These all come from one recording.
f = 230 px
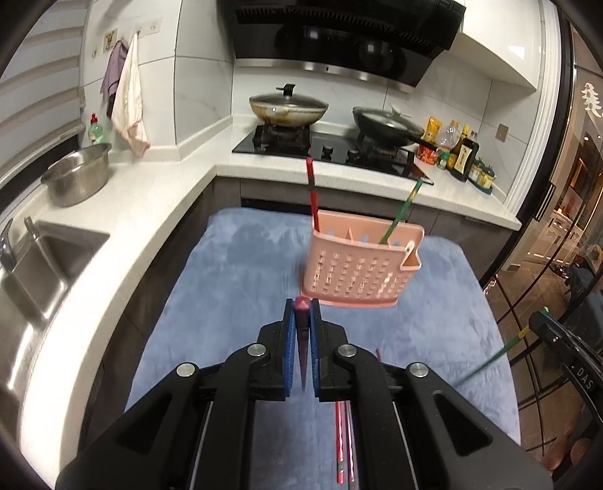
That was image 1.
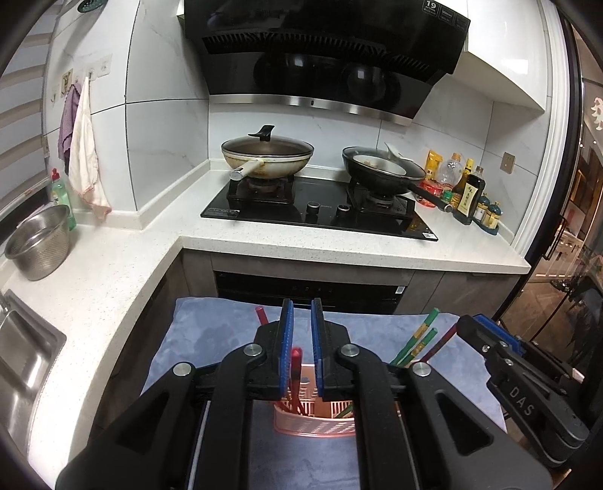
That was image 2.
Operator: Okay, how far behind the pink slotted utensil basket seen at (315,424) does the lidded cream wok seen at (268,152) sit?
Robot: approx. 46.2 cm
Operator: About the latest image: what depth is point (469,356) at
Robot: approx. 37.9 cm
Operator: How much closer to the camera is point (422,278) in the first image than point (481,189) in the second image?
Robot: 28.6 cm
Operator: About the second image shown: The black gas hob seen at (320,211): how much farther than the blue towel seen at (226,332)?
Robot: approx. 33.8 cm
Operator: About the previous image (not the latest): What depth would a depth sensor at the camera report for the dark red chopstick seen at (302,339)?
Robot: approx. 12.1 cm
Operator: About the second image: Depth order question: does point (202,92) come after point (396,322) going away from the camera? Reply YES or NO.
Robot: YES
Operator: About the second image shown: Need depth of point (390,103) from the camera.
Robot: approx. 77.8 cm
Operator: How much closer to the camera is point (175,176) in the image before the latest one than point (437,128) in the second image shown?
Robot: 33.4 cm
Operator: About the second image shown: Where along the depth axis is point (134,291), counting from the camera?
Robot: approx. 37.2 cm
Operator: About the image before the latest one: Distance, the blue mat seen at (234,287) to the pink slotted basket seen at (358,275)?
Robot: approx. 21.6 cm
